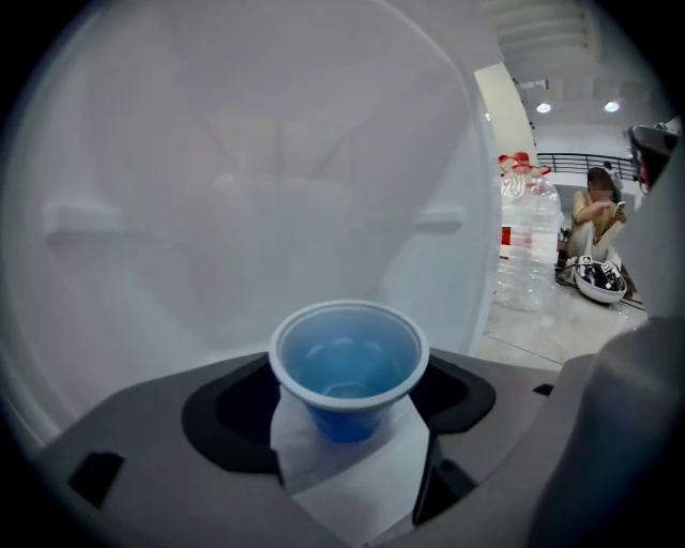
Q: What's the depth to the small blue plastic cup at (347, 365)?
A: 104 mm.
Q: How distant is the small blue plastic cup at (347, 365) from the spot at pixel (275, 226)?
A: 161 mm.
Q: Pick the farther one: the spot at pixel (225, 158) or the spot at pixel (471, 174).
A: The spot at pixel (225, 158).
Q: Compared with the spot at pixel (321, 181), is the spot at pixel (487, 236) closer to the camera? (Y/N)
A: Y.
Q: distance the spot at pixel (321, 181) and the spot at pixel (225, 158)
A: 114 mm.
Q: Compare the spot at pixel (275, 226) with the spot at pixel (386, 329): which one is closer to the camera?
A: The spot at pixel (386, 329).
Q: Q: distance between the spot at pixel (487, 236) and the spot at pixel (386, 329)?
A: 112 mm.
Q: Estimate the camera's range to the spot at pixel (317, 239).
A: 197 mm.
